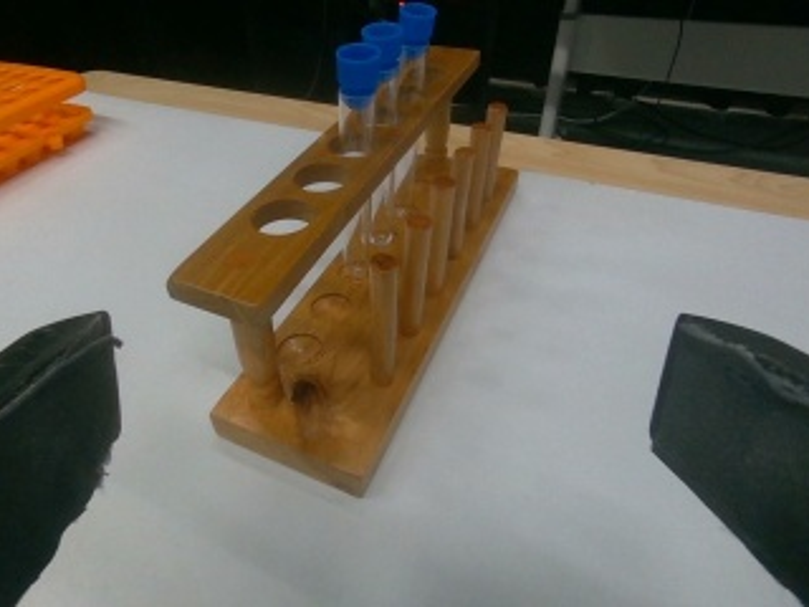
In the image, does the blue cap at pixel x=357, y=56 appear up or down from the wooden tube rack at pixel x=304, y=410? Answer: up
Does the blue cap at pixel x=357, y=56 have a width larger than 3 cm? Write 1 for yes and 0 for no. Answer: 0
